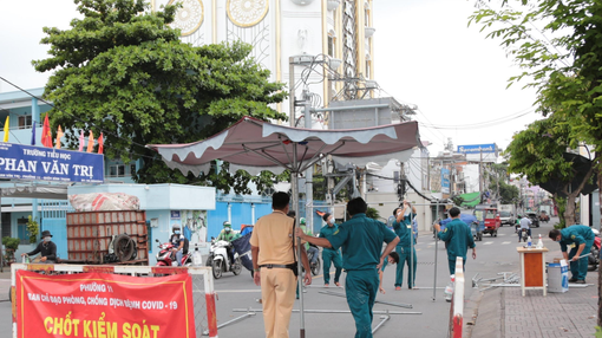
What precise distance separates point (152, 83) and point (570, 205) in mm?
16693

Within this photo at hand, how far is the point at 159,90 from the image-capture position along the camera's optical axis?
24517 mm

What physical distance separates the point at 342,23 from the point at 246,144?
44982 mm

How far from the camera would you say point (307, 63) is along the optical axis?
78.6 feet

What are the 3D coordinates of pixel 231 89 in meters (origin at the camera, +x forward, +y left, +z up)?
(25.35, 2.88, 3.30)

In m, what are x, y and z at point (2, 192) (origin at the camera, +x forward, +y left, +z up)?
(21.90, 10.94, -0.84)

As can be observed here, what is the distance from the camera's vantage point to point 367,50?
61825 mm

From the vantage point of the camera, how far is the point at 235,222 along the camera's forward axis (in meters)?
29.5

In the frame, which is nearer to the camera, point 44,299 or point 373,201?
point 44,299

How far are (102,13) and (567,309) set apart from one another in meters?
21.4

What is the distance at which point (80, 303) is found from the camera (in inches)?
215

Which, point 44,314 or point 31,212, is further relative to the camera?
point 31,212

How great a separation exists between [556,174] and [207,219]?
1367 cm

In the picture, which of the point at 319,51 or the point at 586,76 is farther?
the point at 319,51

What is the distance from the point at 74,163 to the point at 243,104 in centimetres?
733

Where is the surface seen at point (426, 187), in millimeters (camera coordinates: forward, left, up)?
(62191, -12489, -1839)

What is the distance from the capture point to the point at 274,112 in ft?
85.1

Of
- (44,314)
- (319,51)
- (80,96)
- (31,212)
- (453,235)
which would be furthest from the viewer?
(319,51)

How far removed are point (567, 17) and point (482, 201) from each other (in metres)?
68.1

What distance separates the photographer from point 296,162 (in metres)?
7.81

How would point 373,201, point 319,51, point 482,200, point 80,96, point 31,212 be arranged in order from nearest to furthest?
point 80,96, point 31,212, point 319,51, point 373,201, point 482,200

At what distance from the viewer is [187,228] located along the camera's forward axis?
902 inches

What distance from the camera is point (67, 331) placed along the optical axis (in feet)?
18.2
